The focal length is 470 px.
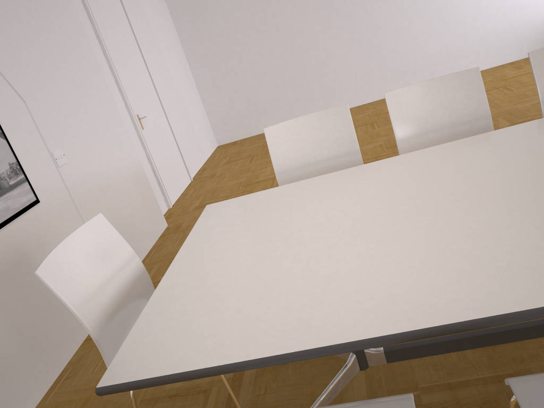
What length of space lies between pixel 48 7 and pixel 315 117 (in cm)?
231

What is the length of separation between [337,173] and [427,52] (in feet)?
16.4

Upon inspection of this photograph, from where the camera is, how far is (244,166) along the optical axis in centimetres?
564

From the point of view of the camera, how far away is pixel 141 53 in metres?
5.27

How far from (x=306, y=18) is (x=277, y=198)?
5.00 m

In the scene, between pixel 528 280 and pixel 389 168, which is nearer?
pixel 528 280

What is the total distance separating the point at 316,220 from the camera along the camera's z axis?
1742 millimetres

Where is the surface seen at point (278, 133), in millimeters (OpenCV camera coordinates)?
(36, -330, 2567)

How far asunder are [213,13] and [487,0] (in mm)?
3641

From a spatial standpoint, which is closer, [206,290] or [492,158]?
[206,290]

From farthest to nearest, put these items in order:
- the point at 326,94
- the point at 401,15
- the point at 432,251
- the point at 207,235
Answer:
the point at 326,94, the point at 401,15, the point at 207,235, the point at 432,251

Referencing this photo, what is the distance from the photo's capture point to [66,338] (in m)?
2.80

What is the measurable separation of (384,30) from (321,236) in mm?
5506

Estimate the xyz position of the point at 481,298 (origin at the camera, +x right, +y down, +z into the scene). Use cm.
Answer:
(47, 24, 106)

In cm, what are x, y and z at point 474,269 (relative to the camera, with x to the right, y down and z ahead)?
(50, 19, 117)

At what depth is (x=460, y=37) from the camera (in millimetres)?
6318

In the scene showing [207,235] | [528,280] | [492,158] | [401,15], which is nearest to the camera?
[528,280]

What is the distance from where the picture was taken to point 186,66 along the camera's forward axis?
22.2ft

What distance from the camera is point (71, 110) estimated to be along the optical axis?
3.44m

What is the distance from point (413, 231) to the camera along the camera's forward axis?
4.73 feet

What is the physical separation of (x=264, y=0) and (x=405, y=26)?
6.37ft

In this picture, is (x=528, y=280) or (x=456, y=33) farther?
(x=456, y=33)

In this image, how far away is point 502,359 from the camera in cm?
181
